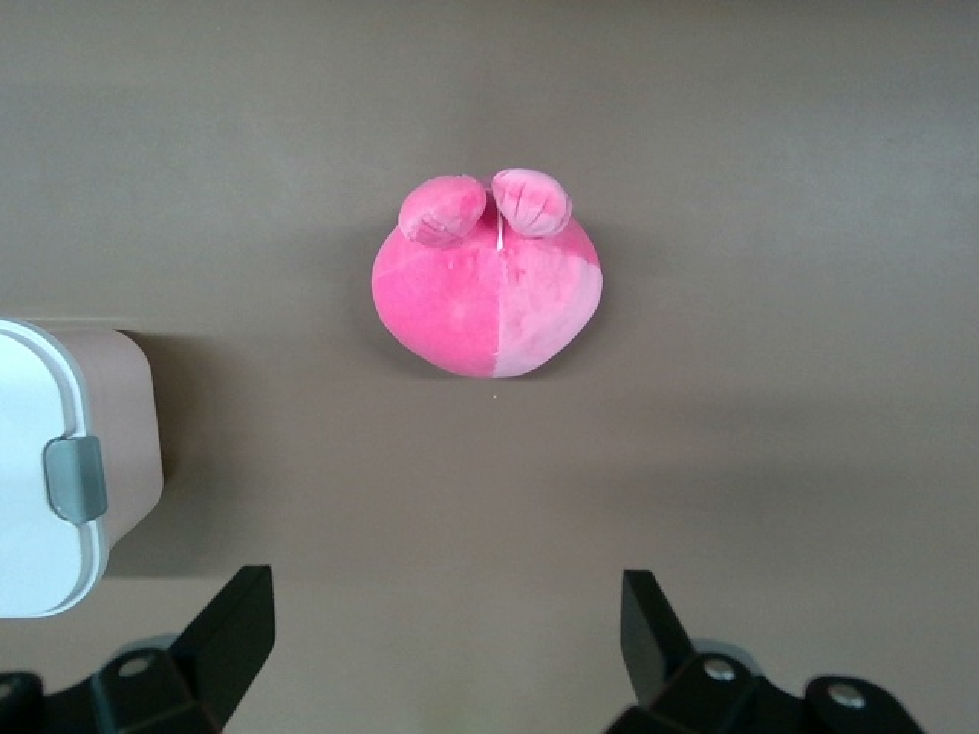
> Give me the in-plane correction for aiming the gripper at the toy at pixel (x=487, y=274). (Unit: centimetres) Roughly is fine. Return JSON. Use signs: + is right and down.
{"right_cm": 1, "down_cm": -10}
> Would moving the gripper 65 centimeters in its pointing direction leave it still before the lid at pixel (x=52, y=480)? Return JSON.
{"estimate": false}
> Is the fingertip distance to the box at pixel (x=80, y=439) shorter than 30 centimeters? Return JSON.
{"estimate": false}
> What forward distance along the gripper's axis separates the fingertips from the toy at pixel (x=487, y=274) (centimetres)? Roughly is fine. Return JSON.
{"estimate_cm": 27}
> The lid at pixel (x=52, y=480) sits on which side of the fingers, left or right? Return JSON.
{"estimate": "left"}
